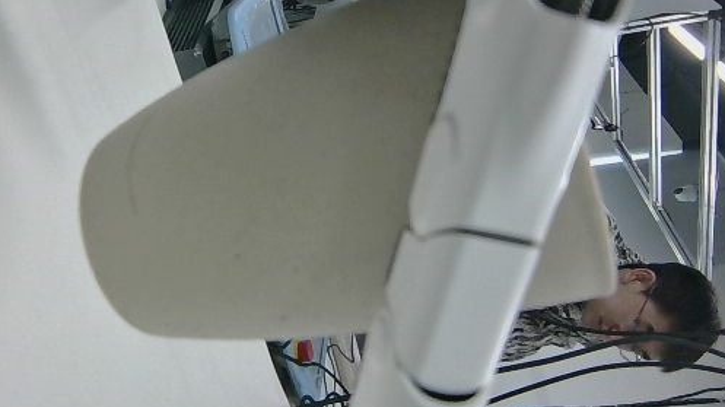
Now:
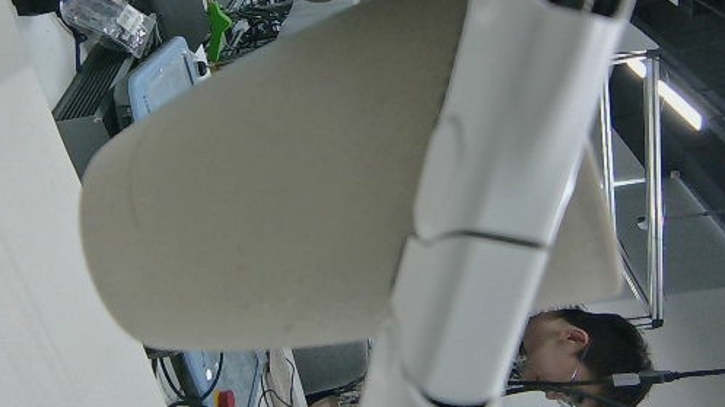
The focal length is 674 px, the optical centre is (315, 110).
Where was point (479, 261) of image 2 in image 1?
moved
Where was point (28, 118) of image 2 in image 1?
[149, 40]
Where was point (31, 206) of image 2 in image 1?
hidden
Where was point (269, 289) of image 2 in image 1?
moved
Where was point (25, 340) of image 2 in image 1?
hidden
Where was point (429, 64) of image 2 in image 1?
moved
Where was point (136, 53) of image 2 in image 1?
out of view
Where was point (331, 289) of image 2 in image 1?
moved
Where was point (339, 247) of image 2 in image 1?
moved
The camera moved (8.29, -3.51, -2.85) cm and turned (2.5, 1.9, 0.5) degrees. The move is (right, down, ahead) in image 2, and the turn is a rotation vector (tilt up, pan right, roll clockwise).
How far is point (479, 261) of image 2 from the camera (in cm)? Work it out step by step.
Same point in image 1: it moved, so can't triangulate
Estimated depth ≈ 8.6 cm
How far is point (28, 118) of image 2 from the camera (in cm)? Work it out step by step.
Same point in image 1: (149, 40)
Lens distortion: small
Without the rotation = (149, 40) rotated by (-2.5, -1.9, -0.5) degrees = (125, 71)
Shift in x = 125 − 28 = 97 px
Pixels from centre = 125 − 315 = -190 px
Depth = (focal length × move right − pixels from centre × move ahead) ÷ shift = (674 × 8.29 − (-190) × (-2.85)) ÷ 97 = (5587.46 − 541.5) ÷ 97 = 5045.96 ÷ 97 = 52.0 cm
